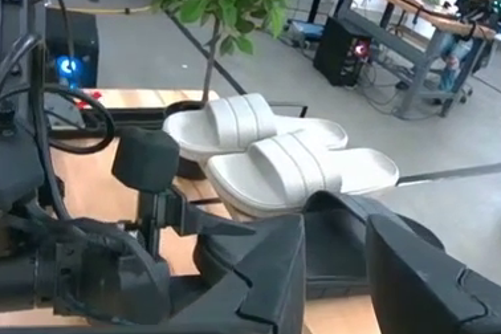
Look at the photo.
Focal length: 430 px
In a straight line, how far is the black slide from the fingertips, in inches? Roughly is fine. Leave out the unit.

13

